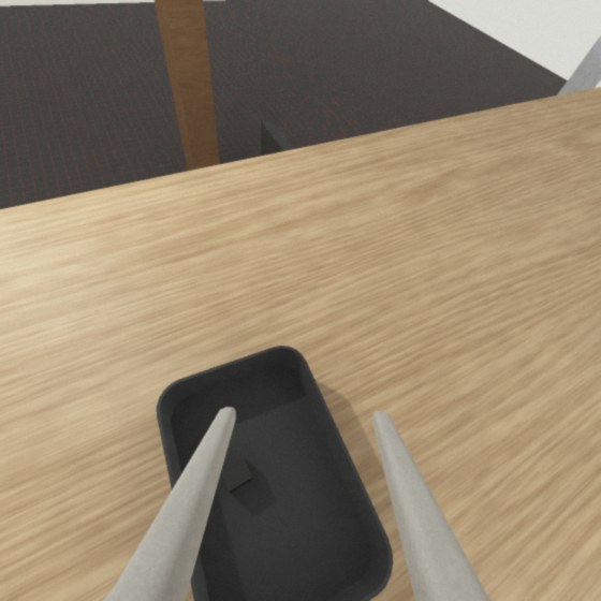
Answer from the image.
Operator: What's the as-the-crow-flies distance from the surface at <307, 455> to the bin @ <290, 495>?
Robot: 0.045 m
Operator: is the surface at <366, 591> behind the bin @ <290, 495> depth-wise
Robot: no
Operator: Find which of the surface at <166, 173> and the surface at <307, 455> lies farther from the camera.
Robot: the surface at <166, 173>
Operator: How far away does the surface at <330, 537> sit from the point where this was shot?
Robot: 0.344 m
